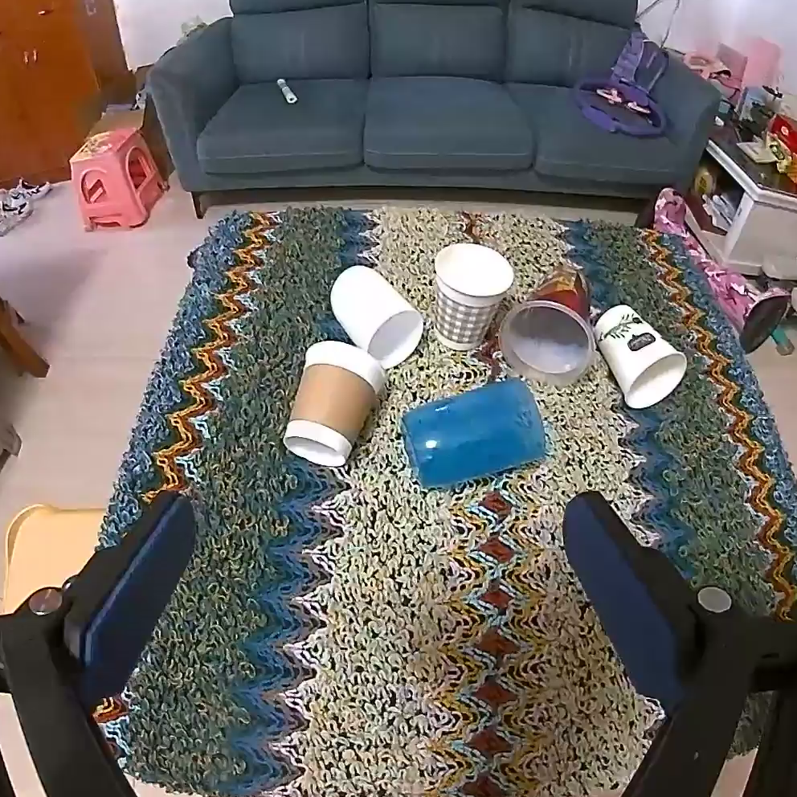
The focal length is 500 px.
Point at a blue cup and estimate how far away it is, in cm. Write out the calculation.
Pixel: (482, 432)
Opposite edges: (407, 454), (539, 414)
Apparent size = sqrt((539 - 407)^2 + (454 - 414)^2) = 138 px
Actual size: about 10.5 cm
Depth = focal length * actual size / apparent size = 500 * 10.5 / 138 = 38.0 cm
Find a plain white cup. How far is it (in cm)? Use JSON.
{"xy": [374, 316], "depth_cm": 42.4}
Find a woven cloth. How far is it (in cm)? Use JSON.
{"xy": [365, 639], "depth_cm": 30.8}
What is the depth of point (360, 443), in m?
0.413
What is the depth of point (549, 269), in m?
0.557
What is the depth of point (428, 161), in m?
1.494
